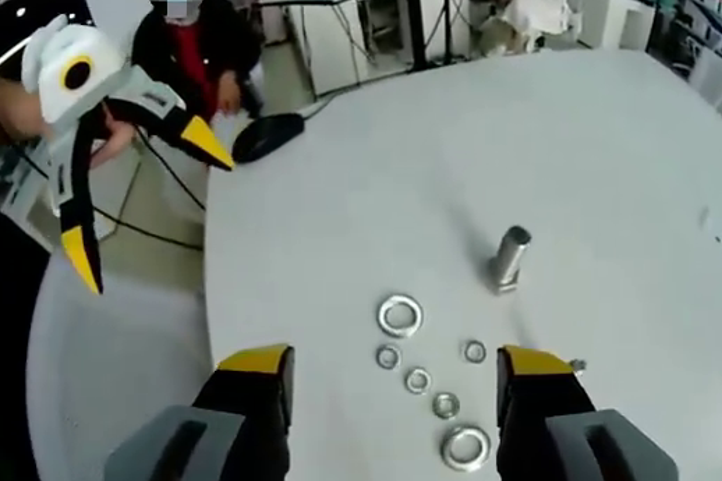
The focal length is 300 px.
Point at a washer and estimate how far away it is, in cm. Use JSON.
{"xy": [400, 332], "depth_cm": 22.1}
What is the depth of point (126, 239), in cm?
137.9
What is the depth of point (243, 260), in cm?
28.1
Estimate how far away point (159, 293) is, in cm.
24.0
